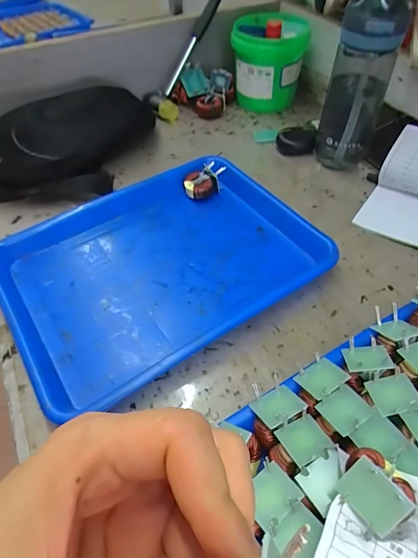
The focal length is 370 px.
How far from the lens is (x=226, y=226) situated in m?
0.466

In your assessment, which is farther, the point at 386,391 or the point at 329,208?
the point at 329,208

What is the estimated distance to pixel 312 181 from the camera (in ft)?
1.728

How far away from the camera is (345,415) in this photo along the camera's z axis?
0.928 ft

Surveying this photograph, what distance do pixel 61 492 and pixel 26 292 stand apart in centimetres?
35.2

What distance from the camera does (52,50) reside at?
550 millimetres

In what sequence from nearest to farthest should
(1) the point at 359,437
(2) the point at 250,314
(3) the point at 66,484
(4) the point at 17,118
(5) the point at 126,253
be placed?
(3) the point at 66,484, (1) the point at 359,437, (2) the point at 250,314, (5) the point at 126,253, (4) the point at 17,118

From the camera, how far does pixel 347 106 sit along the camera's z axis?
501mm

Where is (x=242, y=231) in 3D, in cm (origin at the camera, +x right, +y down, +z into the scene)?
(4.2, -5.9, 46.1)

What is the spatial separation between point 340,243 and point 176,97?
418 millimetres

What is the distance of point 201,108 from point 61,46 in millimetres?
226

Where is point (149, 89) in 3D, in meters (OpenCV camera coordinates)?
(-0.107, -0.338, 0.666)

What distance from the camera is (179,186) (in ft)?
1.689

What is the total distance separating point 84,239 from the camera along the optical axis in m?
0.475

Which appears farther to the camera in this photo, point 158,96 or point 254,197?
point 158,96

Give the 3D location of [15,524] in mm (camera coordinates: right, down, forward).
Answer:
(-53, 67, 103)

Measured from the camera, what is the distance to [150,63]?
0.627 m

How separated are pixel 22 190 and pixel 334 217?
1.400 feet

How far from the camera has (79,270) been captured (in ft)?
1.437

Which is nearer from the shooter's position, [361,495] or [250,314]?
[361,495]

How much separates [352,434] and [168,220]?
325 millimetres

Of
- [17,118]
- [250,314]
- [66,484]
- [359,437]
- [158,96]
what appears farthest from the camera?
[158,96]

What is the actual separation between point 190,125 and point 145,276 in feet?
1.082
